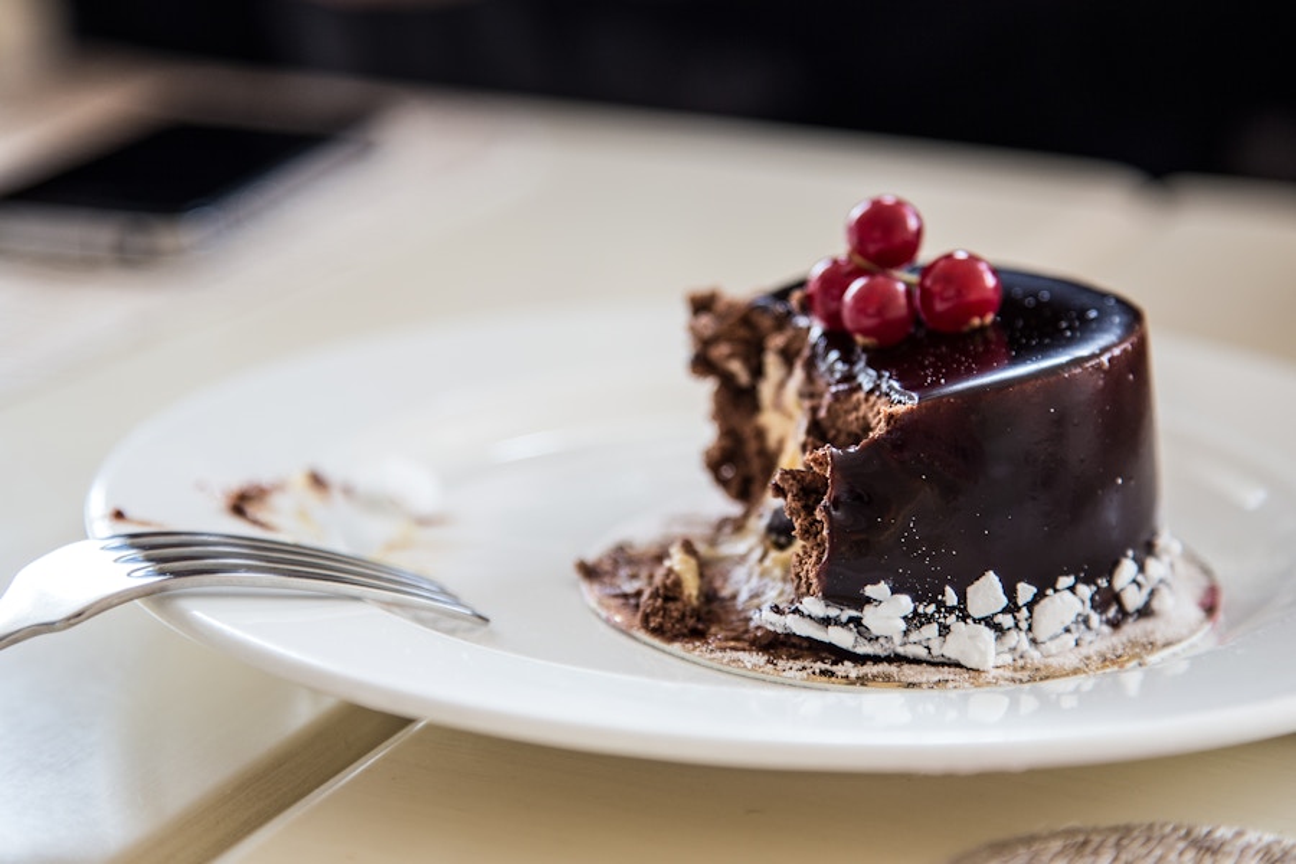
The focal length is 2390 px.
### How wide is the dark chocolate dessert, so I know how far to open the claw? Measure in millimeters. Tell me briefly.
The dark chocolate dessert is approximately 83 millimetres in width.

